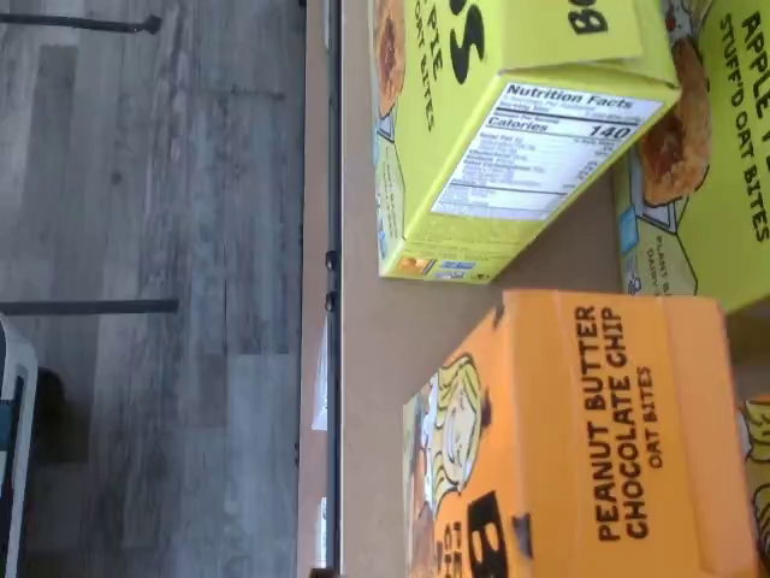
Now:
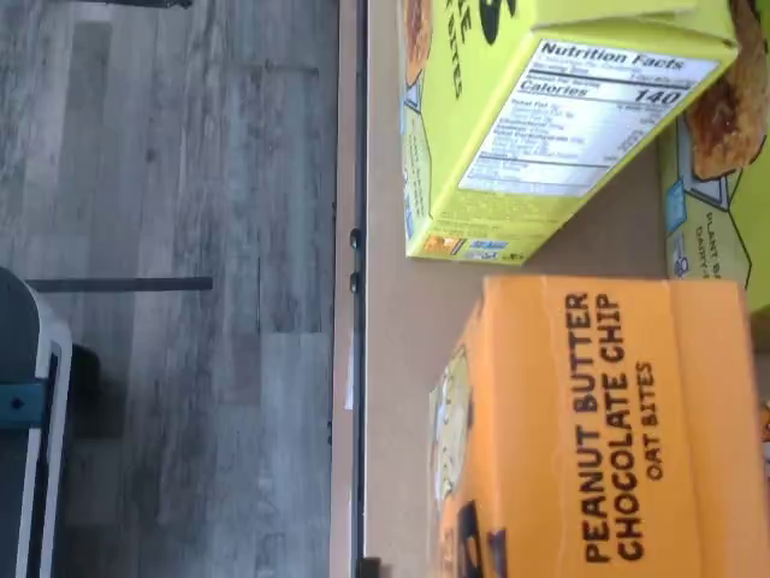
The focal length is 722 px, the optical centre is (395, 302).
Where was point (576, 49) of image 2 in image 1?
[538, 91]
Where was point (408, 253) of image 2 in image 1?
[381, 273]
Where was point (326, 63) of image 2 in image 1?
[292, 88]
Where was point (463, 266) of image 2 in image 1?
[433, 285]
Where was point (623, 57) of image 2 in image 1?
[579, 97]
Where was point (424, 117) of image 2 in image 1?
[397, 146]
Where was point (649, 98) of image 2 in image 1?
[602, 133]
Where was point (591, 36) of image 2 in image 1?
[551, 79]
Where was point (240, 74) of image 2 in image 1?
[206, 98]
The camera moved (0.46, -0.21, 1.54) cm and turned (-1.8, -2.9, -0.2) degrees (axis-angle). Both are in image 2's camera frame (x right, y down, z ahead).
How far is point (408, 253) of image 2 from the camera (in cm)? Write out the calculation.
Match in image 1: (381, 273)
Lens distortion: small
With the camera's turn undone = (381, 273) rotated by (1.8, 2.9, 0.2) degrees = (418, 250)
Disparity in x = 418 - 408 = 10 px
Pixels from centre = 418 - 395 = 23 px
Depth = (focal length · move right - pixels from centre · move ahead) / disparity = (722 · 0.46 - 23 · 1.54) / 10 = (332.12 - 35.42) / 10 = 296.7 / 10 = 29.7 cm
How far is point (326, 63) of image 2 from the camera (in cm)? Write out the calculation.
Match in image 1: (292, 88)
Lens distortion: small
With the camera's turn undone = (292, 88) rotated by (1.8, 2.9, 0.2) degrees = (329, 64)
Disparity in x = 329 - 326 = 3 px, too small to triangulate
Depth by eye ≈ 113.6 cm
